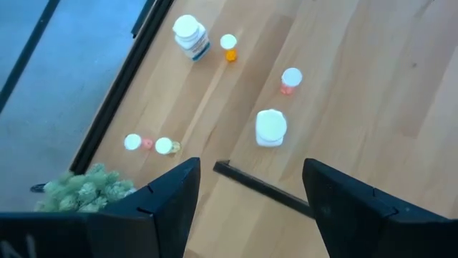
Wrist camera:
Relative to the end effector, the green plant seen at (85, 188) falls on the left.
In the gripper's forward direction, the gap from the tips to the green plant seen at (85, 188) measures 17.2 cm.
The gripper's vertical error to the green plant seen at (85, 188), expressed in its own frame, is 12.5 cm down.
